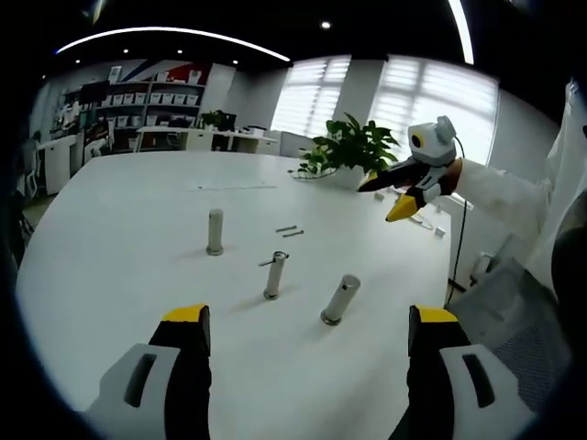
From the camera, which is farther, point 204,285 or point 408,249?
point 408,249

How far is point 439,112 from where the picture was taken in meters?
1.673

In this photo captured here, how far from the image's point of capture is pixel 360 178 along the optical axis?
881 millimetres

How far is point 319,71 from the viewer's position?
2.845 metres

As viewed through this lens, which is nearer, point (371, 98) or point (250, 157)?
point (250, 157)

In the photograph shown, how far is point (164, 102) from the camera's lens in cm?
287.4

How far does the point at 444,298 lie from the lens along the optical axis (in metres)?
0.299

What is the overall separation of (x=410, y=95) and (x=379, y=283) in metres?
2.694

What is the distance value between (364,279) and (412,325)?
225 mm

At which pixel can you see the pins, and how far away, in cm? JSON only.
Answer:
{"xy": [273, 275], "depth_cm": 20.4}

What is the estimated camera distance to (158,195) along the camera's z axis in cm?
34.9

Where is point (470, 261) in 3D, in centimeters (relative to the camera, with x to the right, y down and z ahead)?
(192.7, 44.1, 163.3)

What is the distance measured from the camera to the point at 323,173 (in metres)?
0.849

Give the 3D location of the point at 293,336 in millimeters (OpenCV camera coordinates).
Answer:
(-13, 119, 180)

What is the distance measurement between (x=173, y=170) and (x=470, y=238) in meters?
2.611

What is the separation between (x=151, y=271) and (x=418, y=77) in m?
3.055

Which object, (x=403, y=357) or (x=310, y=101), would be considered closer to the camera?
(x=403, y=357)

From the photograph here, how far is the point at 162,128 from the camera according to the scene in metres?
1.979
